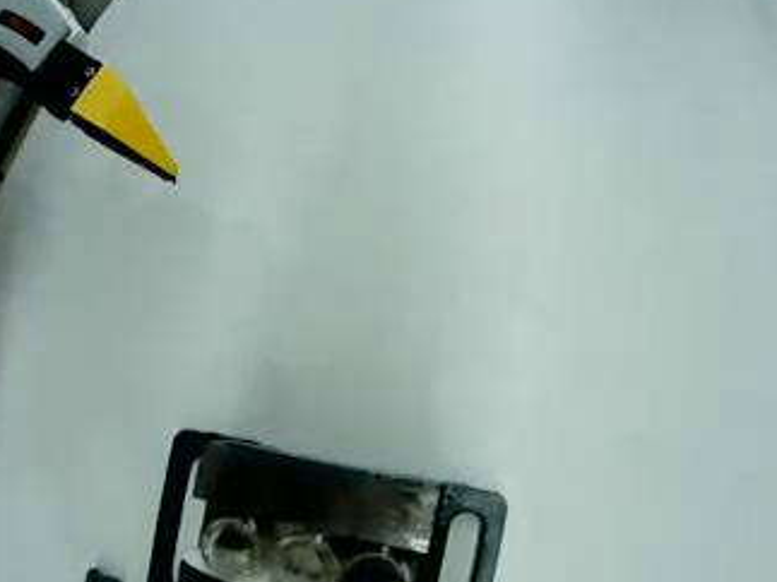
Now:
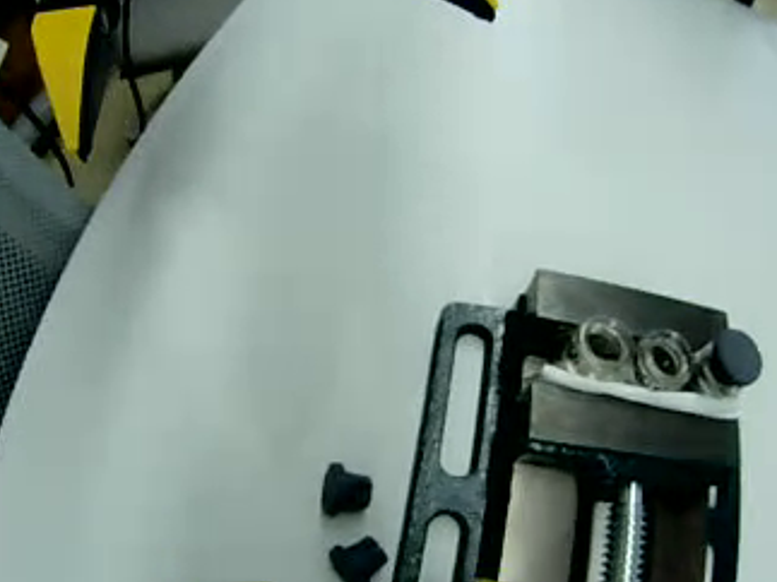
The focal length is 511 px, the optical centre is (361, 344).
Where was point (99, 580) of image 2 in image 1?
out of view
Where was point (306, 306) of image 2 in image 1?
[83, 419]
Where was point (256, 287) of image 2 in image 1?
[50, 397]
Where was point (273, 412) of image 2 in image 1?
[61, 511]
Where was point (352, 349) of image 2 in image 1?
[113, 463]
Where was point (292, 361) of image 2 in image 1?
[72, 470]
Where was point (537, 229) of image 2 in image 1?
[298, 329]
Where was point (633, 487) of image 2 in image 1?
out of view
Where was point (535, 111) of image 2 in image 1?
[345, 153]
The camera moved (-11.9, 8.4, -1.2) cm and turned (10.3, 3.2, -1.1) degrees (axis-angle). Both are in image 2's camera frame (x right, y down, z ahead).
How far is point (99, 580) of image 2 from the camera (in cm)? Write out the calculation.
Same point in image 1: out of view, so can't triangulate
Depth ≈ 15.8 cm
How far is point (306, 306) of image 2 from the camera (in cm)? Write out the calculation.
Same point in image 1: (83, 419)
Lens distortion: too large to triangulate
Depth ≈ 20.5 cm
